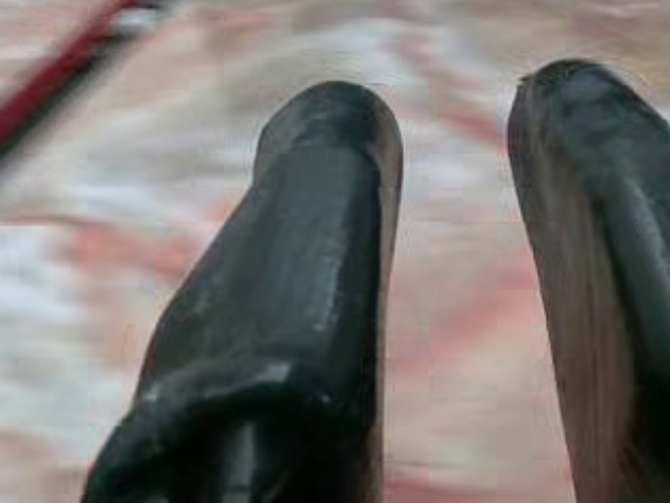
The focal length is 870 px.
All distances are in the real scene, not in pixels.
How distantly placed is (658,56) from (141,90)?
29.1 centimetres

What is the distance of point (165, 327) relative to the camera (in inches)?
2.93

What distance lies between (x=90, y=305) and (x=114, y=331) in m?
0.02

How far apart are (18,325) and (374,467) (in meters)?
0.26

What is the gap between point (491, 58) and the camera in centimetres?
45.0

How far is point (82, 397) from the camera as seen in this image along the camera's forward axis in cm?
26.6

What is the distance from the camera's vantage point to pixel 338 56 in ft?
1.63

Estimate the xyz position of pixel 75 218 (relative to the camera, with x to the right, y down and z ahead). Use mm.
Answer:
(-107, -15, 371)

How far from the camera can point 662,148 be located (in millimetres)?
74

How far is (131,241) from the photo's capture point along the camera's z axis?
0.34 metres

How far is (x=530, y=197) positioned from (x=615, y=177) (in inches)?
0.97

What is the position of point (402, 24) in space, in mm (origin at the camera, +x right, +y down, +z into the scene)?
(42, -143, 530)

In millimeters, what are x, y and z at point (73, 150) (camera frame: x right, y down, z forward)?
(-130, -52, 442)

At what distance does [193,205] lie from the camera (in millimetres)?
362

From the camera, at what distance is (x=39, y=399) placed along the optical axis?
269 millimetres

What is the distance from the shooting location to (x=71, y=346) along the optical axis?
28.8 cm
